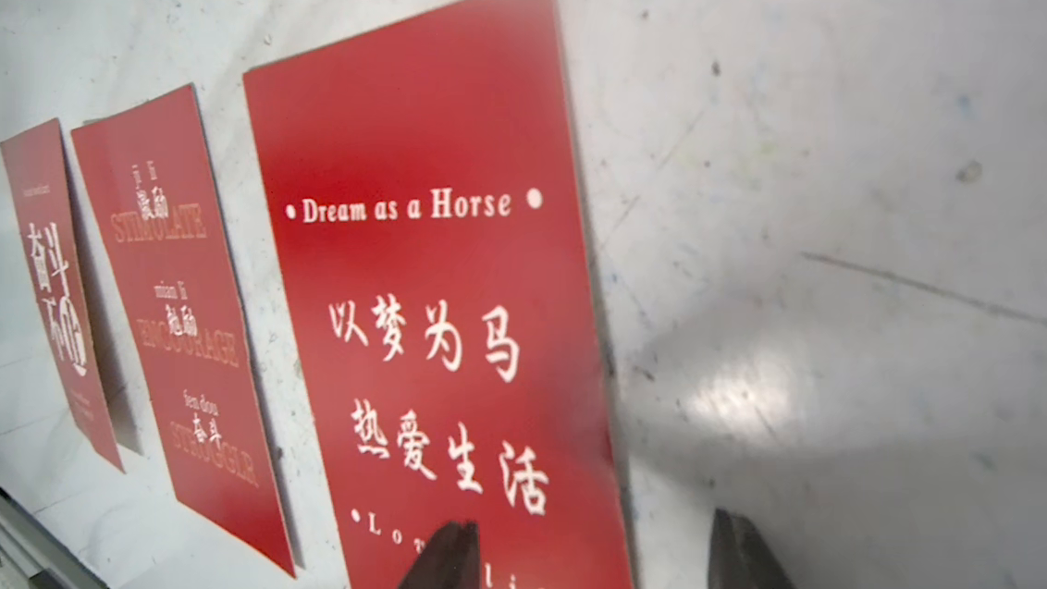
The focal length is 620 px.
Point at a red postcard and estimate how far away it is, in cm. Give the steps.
Pixel: (141, 150)
Edge pixels: (132, 109), (227, 530)
Apparent span = sqrt((227 - 132)^2 + (530 - 109)^2) = 432 px
Physical span ≈ 13.7 cm
Distance from the camera = focal length * physical span / apparent span = 620 * 13.7 / 432 = 19.7 cm
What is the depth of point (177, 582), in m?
0.267
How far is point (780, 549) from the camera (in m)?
0.089
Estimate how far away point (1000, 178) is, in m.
0.066
